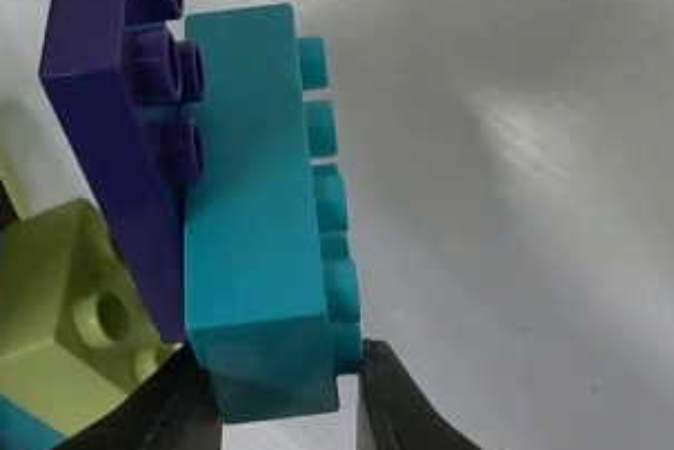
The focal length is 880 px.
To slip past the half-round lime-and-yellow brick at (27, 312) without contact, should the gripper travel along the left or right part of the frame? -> Right
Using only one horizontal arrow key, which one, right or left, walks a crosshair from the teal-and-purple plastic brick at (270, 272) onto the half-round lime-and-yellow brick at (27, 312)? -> Left
